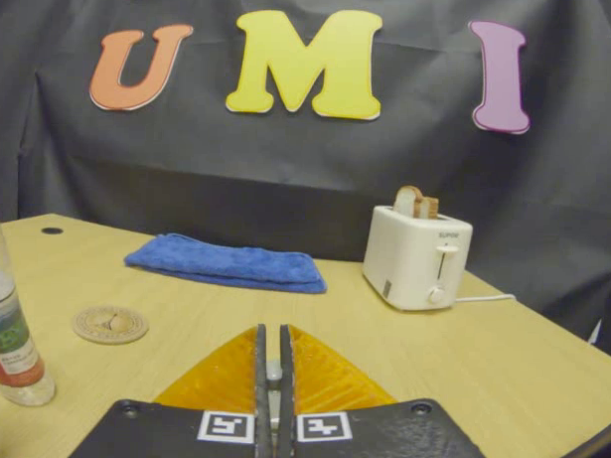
Could you work out the distance between the white toaster near column 415, row 256 and pixel column 415, row 335 in inches? -> Around 5.3 inches.
Need to know the nearer one: the white toaster near column 415, row 256 or pixel column 334, row 396. -> Pretty sure it's pixel column 334, row 396.
What's the extra depth of the folded blue cloth near column 226, row 262 beyond the coaster near column 110, row 324 in inches? -> The gap is 10.2 inches.
I need to know which is nearer the camera, pixel column 417, row 137 or pixel column 399, row 360. -> The closer one is pixel column 399, row 360.
Measure the straight-line distance from the coaster near column 110, row 324 to the folded blue cloth near column 226, row 262. (in inches) -> About 11.0 inches, straight-line.
Give me the range from the camera to pixel column 301, row 174. (in inches) -> Its depth is about 26.9 inches.
depth from camera for pixel column 206, row 51
(in inches) -> Close to 25.6 inches.
